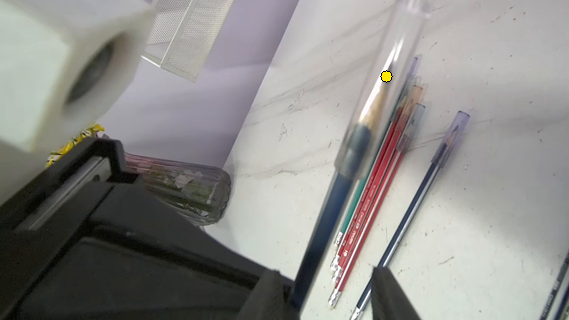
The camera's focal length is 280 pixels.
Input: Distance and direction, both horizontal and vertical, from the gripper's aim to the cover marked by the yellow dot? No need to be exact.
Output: Right 2cm, then up 7cm.
